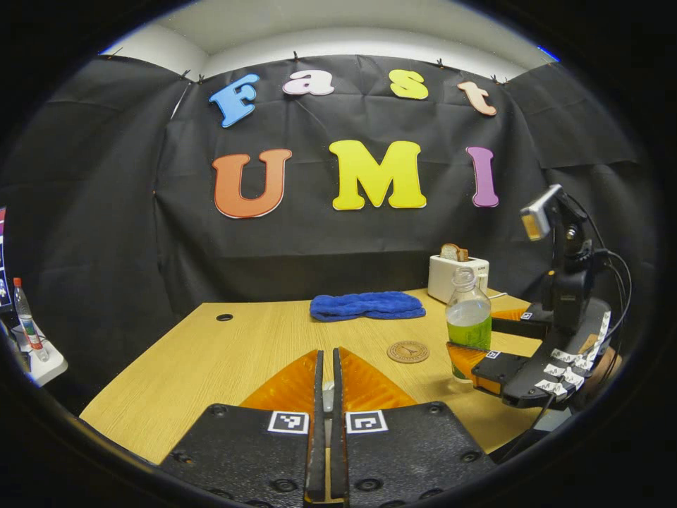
- the point at (x=194, y=384) range from camera: 10.6 inches
- direct distance the point at (x=194, y=384)–the point at (x=394, y=122): 42.6 inches
- true distance the point at (x=424, y=308) to the point at (x=350, y=142): 27.5 inches
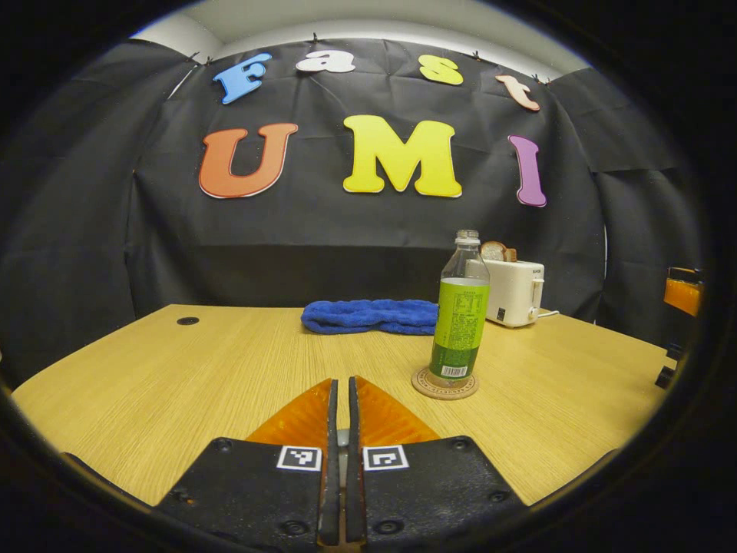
- the point at (x=215, y=388) range from camera: 8.7 inches
- direct distance the point at (x=474, y=329)–the point at (x=215, y=388): 12.1 inches
- true distance the point at (x=540, y=206) to the point at (x=477, y=147): 12.0 inches
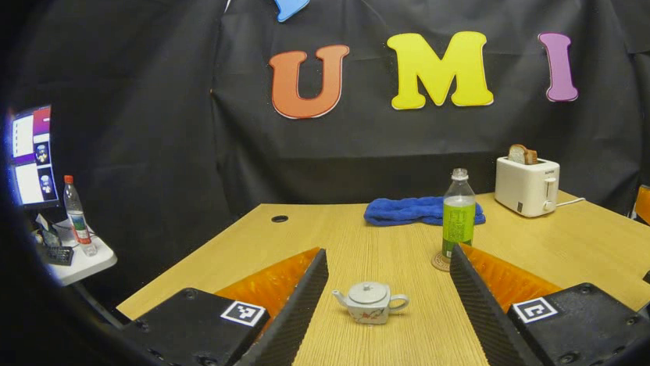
- the point at (x=494, y=96) range from camera: 24.0 inches
- direct distance the point at (x=459, y=5)–the point at (x=202, y=61): 40.1 inches
- true distance the point at (x=388, y=80) to the point at (x=215, y=141): 27.9 inches
